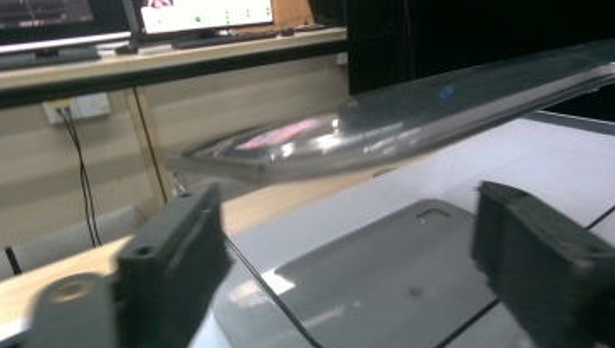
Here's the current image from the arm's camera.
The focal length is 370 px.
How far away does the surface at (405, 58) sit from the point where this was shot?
around 1.35 m

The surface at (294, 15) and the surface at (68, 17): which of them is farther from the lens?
the surface at (294, 15)

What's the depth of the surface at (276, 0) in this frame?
around 1.84 m

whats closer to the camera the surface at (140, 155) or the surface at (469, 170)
the surface at (469, 170)

